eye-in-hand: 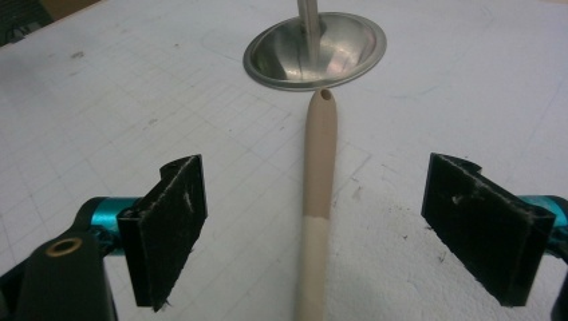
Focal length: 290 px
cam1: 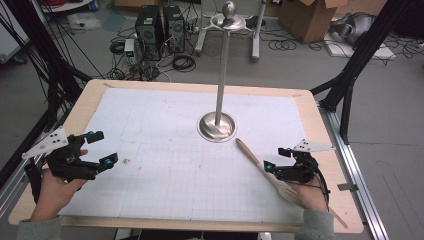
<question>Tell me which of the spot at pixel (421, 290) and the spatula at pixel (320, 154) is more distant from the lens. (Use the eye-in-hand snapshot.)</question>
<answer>spatula at pixel (320, 154)</answer>
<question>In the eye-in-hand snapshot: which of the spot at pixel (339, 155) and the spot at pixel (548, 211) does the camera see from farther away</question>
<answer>spot at pixel (339, 155)</answer>
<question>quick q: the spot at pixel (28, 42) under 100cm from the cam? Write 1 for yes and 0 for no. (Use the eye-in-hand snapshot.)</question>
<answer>1</answer>
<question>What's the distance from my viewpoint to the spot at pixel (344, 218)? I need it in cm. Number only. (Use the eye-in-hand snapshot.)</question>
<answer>17.5</answer>
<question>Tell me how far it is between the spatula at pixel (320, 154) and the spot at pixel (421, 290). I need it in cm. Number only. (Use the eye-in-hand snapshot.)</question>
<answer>9.6</answer>
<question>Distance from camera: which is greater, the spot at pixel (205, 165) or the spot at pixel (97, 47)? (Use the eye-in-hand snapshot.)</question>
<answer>spot at pixel (97, 47)</answer>
